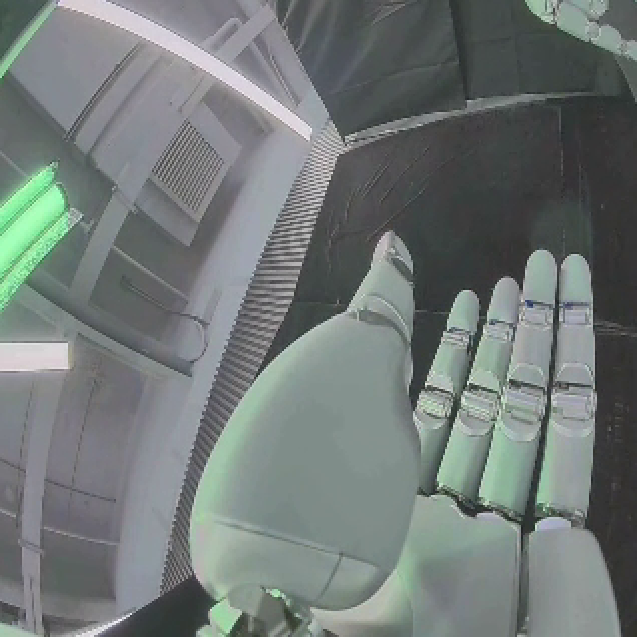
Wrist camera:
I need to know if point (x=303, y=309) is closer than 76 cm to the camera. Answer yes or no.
no
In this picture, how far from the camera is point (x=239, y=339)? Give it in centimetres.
Its depth is about 140.0 cm.
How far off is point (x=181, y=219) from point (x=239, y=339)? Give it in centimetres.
I'd say 106.9 cm.
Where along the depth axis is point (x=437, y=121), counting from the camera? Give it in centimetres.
I'd estimate 105.2 cm.
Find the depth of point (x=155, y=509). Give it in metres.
That's 1.411 m.
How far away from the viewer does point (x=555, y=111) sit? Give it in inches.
Depth: 26.6 in.
